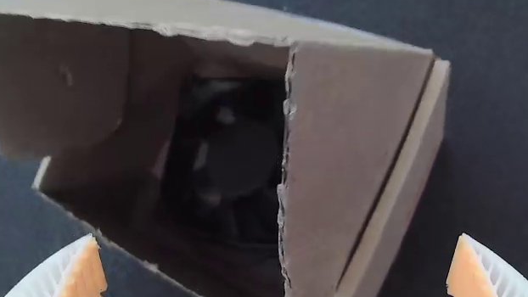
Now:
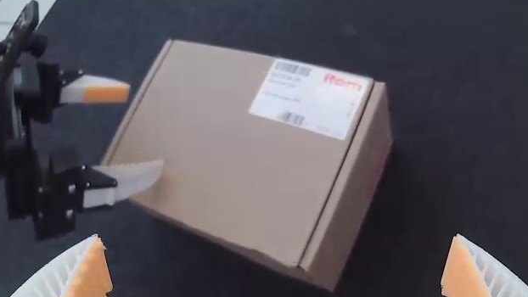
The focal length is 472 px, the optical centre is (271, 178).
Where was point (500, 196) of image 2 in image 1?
out of view
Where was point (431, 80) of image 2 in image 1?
[491, 56]
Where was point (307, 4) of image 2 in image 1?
out of view
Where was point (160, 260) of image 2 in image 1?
[130, 279]
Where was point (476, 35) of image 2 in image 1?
out of view
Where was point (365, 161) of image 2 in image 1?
[412, 180]
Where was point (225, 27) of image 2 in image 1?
out of view
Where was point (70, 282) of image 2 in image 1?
on the gripper
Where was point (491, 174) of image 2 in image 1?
out of view
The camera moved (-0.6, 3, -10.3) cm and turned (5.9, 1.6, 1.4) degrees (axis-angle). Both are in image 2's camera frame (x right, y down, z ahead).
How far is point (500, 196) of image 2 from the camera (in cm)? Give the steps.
Same point in image 1: out of view, so can't triangulate
Estimated depth ~ 31.9 cm
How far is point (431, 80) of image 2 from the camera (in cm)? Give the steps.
Same point in image 1: (491, 56)
Lens distortion: too large to triangulate
Estimated depth ~ 37.3 cm
